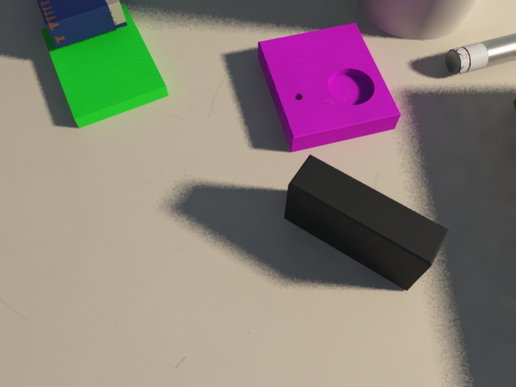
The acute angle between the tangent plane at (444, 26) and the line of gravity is 6 deg.
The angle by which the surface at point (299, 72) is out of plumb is 90 deg.
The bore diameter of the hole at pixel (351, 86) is 1.0 inches.
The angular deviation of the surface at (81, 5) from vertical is 80 deg.
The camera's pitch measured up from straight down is 28 deg.
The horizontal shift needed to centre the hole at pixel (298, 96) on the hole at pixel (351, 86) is 1.1 inches.
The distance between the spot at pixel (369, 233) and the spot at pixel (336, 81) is 4.0 inches.
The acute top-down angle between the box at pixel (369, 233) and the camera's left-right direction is 33 deg.
